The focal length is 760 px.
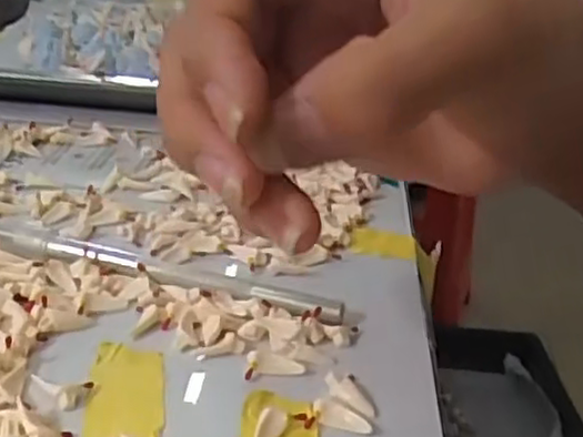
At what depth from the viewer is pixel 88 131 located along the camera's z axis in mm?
379

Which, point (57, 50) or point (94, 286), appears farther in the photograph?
point (57, 50)

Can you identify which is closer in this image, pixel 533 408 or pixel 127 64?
pixel 127 64

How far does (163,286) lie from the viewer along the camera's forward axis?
0.24 m

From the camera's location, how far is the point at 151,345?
22.1cm

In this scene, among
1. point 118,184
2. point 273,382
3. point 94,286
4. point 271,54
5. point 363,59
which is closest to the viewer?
point 363,59

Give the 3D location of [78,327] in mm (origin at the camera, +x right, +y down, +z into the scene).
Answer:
(-64, 33, 224)

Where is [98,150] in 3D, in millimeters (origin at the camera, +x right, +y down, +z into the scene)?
(-93, -33, 362)

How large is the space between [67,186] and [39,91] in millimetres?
101

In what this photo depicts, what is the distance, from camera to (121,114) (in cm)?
40.4

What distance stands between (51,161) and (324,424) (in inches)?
8.12

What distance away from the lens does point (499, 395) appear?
128.1 centimetres

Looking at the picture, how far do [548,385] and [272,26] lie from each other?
4.177 feet

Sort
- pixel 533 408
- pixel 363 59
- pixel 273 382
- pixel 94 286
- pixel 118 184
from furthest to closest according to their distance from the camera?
pixel 533 408
pixel 118 184
pixel 94 286
pixel 273 382
pixel 363 59

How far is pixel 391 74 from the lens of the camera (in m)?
0.15

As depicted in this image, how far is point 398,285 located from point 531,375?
3.738 feet

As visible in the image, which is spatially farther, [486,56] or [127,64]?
[127,64]

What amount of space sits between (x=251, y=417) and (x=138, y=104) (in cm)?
23.7

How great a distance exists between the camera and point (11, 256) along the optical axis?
25.1 cm

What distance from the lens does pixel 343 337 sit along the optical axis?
227mm

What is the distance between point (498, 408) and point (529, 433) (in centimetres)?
6.4

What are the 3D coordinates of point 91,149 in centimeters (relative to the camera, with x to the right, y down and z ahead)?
(-9.6, -3.3, 36.2)

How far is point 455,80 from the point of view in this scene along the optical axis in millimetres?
152
